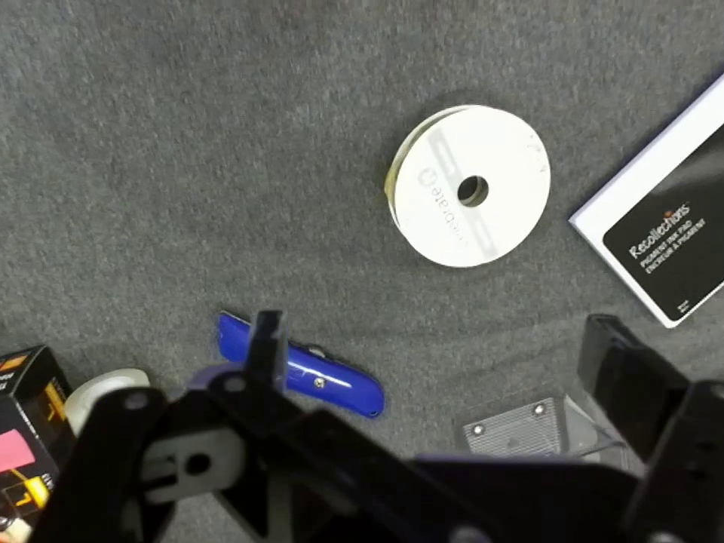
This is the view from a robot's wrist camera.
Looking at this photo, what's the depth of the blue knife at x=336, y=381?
Roughly 39.9 centimeters from the viewpoint.
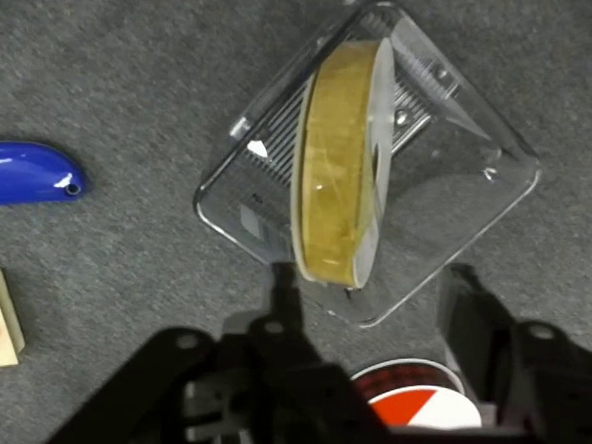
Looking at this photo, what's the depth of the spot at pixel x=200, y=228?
Roughly 31.4 centimeters from the viewpoint.
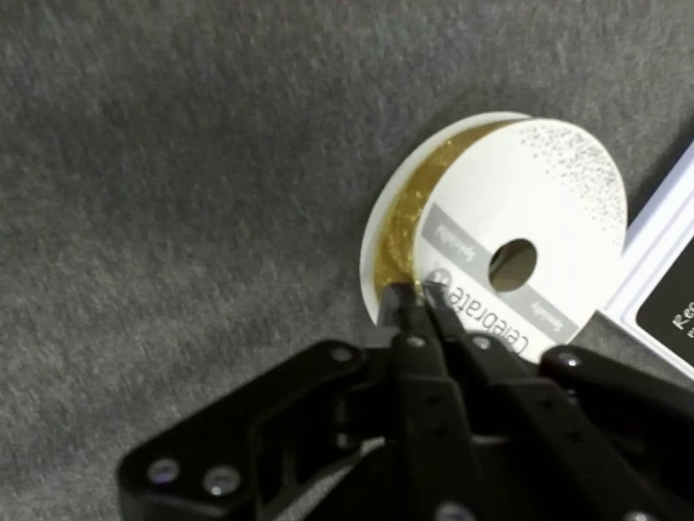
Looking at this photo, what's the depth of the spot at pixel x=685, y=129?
Roughly 22.9 centimeters from the viewpoint.
